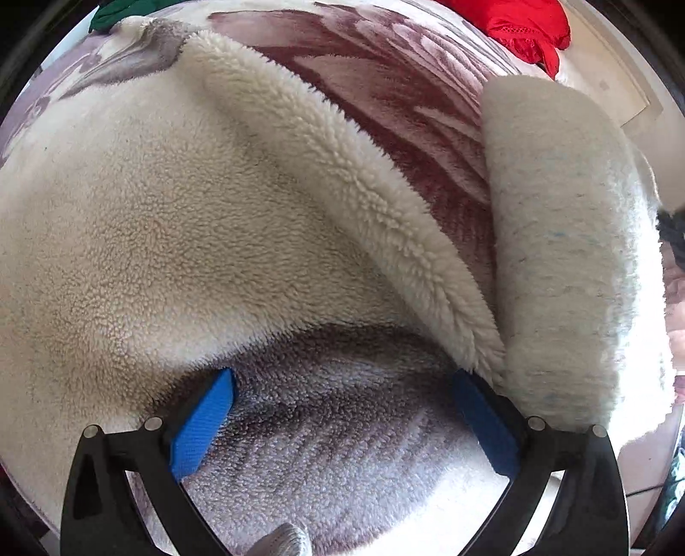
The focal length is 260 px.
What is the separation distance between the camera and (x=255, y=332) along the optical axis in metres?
0.09

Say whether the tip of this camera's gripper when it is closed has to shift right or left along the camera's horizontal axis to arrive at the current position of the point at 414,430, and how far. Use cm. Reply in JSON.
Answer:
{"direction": "right", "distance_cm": 3.3}

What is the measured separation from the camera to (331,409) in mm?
99

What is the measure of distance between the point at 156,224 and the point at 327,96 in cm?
11.6

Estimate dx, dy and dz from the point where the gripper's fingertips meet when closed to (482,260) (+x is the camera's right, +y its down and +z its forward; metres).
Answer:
(0.080, -0.053, 0.005)

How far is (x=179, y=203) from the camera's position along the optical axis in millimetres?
89

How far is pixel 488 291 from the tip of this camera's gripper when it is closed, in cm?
9.0

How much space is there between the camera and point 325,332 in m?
0.10

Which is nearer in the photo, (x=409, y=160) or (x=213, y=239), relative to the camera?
(x=213, y=239)

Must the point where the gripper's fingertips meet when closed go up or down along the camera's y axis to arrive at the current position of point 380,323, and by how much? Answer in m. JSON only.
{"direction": "up", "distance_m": 0.022}

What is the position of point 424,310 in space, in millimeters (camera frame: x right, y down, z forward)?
(33, 7, 103)

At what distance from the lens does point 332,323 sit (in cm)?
10.5

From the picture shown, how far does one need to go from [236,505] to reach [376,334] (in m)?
0.10

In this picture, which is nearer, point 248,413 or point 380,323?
point 248,413

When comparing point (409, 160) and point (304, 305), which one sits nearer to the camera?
point (304, 305)

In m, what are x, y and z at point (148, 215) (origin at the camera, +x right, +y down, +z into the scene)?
(-0.080, -0.031, 0.083)

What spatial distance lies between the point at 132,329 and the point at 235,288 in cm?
4.5

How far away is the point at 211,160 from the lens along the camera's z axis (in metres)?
0.10

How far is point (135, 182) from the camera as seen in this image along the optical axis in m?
0.08

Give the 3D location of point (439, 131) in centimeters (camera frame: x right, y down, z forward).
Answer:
(6.5, -11.0, 14.7)

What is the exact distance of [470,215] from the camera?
139 mm

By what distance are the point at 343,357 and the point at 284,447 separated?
0.147ft

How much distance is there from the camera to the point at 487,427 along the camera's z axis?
0.248ft

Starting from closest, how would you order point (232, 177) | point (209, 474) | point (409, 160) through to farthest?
1. point (209, 474)
2. point (232, 177)
3. point (409, 160)

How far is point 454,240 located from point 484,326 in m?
0.05

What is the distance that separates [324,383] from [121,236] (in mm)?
104

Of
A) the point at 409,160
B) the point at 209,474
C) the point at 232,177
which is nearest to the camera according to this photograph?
the point at 209,474
